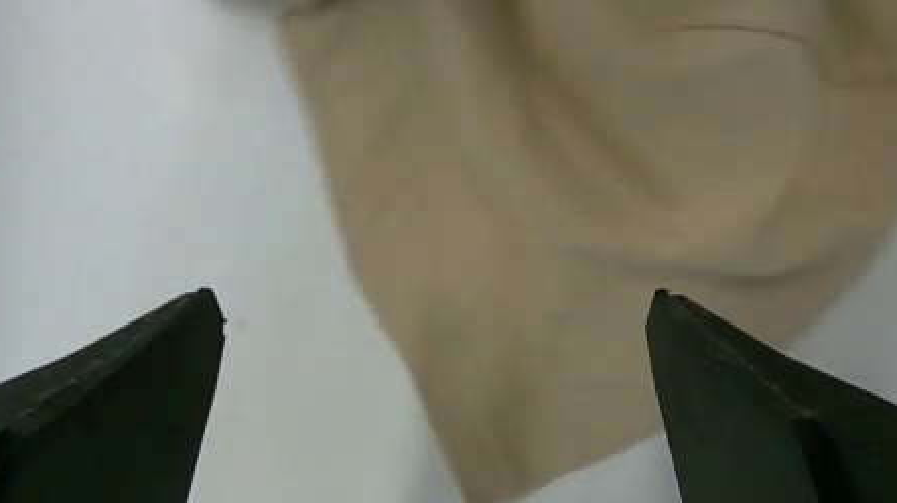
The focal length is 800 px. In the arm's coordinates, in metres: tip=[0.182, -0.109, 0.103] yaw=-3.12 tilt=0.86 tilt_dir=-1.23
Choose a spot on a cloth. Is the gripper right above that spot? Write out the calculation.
Cloth: pixel (666, 63)
Where the gripper would land: (557, 250)
Error right in the picture ≈ 0.033 m
Error up in the picture ≈ 0.053 m
Picture right, in the arm's axes = (cos(yaw), sin(yaw)) = (cos(-3.12), sin(-3.12)) = (-1.000, -0.022)
Picture up, in the arm's axes = (-sin(yaw), cos(yaw)) = (0.022, -1.000)
Move = error right × picture right + error up × picture up = 0.033 × (-1.000, -0.022) + 0.053 × (0.022, -1.000) = (-0.032, -0.054) m
Goal = tip + move = (0.182, -0.109) + (-0.032, -0.054) = (0.150, -0.163) m
Length of the move = √((-0.032)² + (-0.054)²) = 0.063 m
Lined up (within 0.02 m)? 0.063 ≥ 0.02, so no
